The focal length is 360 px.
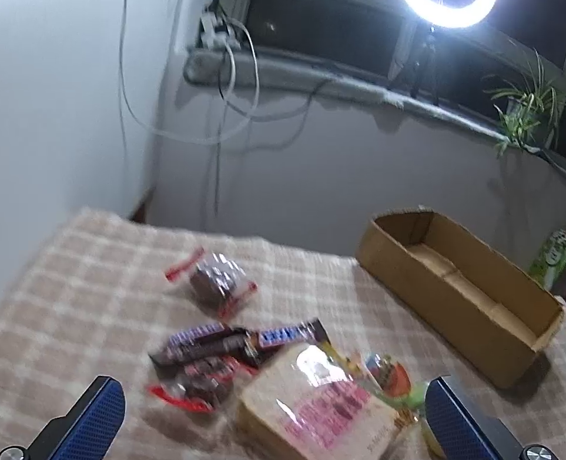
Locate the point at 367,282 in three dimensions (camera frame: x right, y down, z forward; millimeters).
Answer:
(101, 61, 423)

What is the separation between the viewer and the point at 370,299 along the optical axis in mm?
394

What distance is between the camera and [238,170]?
810 mm

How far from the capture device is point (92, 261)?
1.125 feet

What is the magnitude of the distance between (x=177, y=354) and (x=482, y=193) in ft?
2.78

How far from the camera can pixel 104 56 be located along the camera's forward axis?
1.352 ft

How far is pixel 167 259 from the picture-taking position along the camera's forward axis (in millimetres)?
377

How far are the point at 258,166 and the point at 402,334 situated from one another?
548mm

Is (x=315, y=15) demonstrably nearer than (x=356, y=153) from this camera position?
No

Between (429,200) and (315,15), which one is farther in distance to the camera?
(315,15)

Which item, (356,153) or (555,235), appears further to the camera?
(555,235)

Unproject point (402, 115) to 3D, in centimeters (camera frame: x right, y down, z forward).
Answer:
(26.2, -25.8, 74.5)

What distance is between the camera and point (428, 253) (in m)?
0.51

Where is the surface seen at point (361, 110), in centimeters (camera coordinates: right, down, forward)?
(16.8, -26.1, 74.3)

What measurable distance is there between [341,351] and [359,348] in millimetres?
20

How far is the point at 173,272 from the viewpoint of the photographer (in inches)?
12.81

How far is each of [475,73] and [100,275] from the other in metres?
1.65

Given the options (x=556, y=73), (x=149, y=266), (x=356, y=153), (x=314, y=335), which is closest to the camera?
(x=314, y=335)

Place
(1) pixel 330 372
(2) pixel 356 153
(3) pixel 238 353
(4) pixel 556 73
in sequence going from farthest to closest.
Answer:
(4) pixel 556 73 > (2) pixel 356 153 > (3) pixel 238 353 > (1) pixel 330 372

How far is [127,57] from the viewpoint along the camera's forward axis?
0.48m

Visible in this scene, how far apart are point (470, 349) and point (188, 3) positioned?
2.690ft

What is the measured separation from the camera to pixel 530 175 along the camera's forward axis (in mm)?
792

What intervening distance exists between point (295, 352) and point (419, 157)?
2.191 ft
